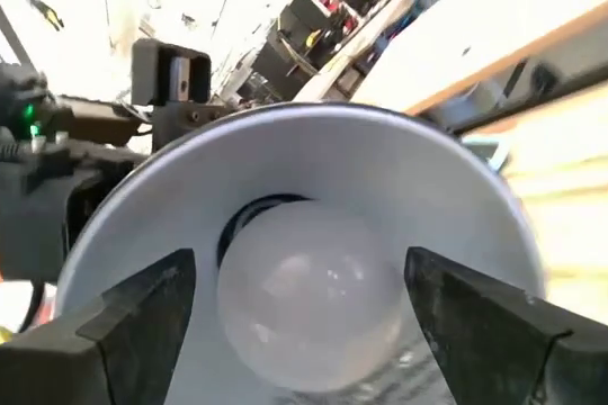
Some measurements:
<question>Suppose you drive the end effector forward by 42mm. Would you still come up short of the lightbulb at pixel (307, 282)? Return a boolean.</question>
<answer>false</answer>
